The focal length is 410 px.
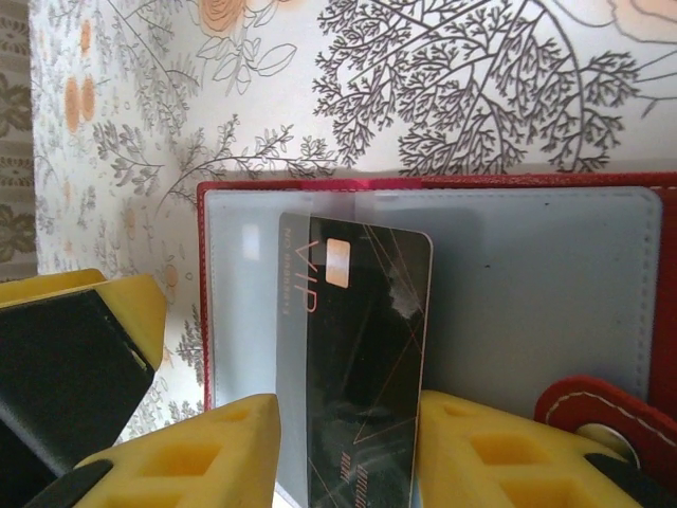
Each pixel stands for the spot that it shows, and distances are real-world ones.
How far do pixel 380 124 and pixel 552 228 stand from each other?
2.03 inches

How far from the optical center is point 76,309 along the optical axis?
0.12m

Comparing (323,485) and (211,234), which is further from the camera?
(211,234)

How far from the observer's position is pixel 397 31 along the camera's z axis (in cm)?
10.0

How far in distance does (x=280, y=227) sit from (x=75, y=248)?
0.28m

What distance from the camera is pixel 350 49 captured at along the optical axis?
0.11 metres

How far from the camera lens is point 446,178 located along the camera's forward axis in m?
0.09

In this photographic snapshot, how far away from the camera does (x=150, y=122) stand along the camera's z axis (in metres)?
0.20

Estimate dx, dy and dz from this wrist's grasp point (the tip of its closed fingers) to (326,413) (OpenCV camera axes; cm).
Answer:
(-0.5, 0.5, 1.3)

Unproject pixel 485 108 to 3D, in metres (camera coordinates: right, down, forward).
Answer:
(0.030, -0.030, 0.086)

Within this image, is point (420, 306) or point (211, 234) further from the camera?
point (211, 234)

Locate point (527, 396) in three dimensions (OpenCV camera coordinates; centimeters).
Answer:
(3.5, 2.7, 7.8)

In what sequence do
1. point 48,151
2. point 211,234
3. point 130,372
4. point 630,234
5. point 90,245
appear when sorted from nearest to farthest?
point 630,234, point 130,372, point 211,234, point 90,245, point 48,151

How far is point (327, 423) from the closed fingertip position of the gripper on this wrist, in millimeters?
16

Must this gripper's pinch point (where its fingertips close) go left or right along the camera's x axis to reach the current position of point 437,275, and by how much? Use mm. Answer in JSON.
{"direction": "right", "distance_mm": 19}

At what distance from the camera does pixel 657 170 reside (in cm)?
6.7

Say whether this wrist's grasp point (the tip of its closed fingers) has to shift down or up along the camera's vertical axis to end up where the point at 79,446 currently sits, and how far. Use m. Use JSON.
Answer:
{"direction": "down", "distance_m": 0.020}

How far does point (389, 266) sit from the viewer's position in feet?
0.28

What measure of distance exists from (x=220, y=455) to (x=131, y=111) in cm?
21.2

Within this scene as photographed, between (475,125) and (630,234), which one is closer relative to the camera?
(630,234)

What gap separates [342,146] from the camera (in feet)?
0.38

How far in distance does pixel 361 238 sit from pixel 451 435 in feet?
0.14

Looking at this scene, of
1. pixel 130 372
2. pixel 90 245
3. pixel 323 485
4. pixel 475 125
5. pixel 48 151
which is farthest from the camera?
pixel 48 151

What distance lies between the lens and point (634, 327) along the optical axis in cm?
6.5

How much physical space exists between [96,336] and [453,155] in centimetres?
11.4

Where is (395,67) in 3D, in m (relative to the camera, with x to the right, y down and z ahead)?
(0.013, -0.046, 0.101)

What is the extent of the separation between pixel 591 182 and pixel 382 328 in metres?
0.05
